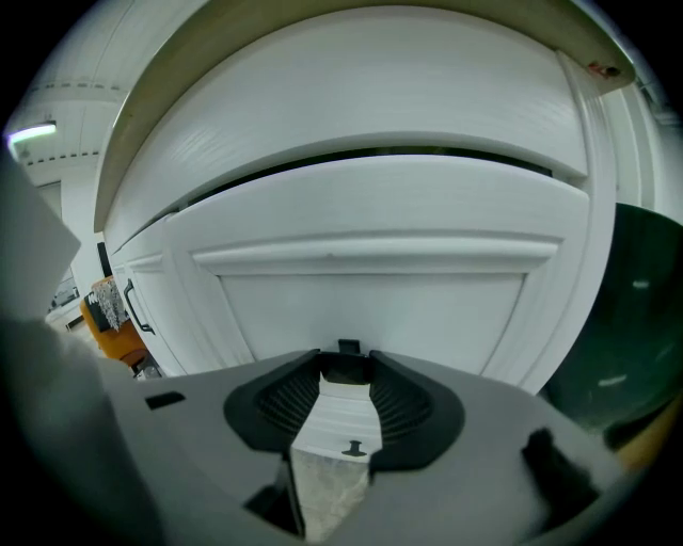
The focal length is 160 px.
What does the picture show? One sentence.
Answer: A fisheye view over a gripper with black jaws, facing white paneled cabinetry, with a dark green object on the right and something orange in the background on the left.
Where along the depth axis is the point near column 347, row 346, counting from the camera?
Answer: About 9.5 centimetres
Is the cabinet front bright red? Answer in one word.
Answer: No
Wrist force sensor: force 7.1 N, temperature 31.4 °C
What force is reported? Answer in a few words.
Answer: 7.1 N
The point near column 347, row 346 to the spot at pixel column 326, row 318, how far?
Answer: About 2.2 centimetres
